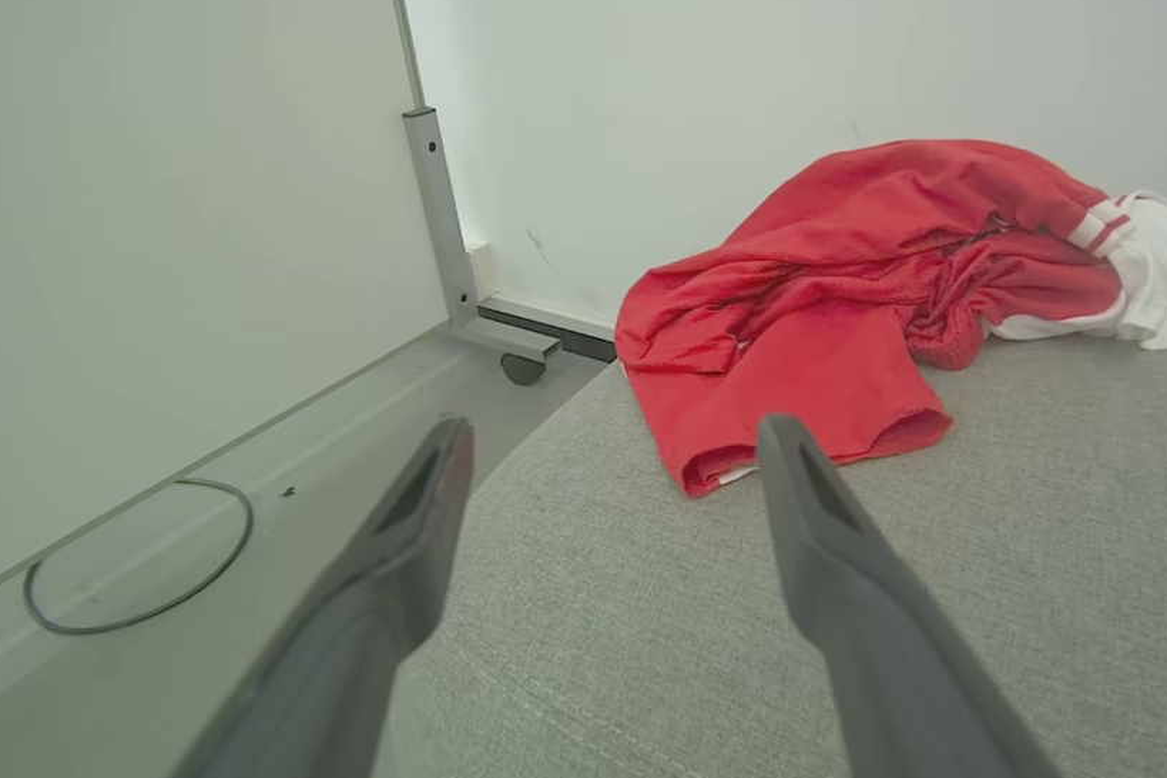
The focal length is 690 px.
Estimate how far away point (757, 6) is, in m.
0.698
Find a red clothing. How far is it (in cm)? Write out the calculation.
Location: (899, 248)
Edges: (659, 444), (1068, 175)
Size in pixels = sqrt((1068 - 659)**2 + (444 - 175)**2) = 490 px
True size ~ 22.8 cm
Distance from the camera = focal length * true size / size in pixels = 690 * 22.8 / 490 = 32.1 cm
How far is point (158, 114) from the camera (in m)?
0.638
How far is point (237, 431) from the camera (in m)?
0.786
